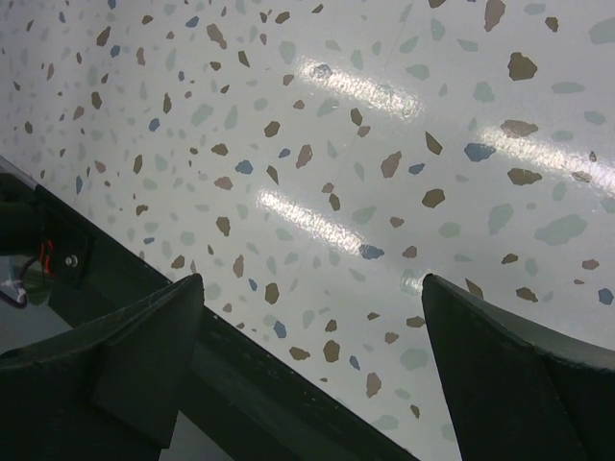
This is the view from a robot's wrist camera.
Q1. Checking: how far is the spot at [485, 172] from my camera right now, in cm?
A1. 24.9 cm

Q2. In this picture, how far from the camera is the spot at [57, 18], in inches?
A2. 17.2 in

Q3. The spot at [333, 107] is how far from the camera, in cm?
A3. 29.3 cm

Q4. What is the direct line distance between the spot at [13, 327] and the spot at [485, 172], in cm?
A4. 60.5 cm

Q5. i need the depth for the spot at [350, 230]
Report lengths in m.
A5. 0.293 m

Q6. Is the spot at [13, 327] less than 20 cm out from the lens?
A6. no

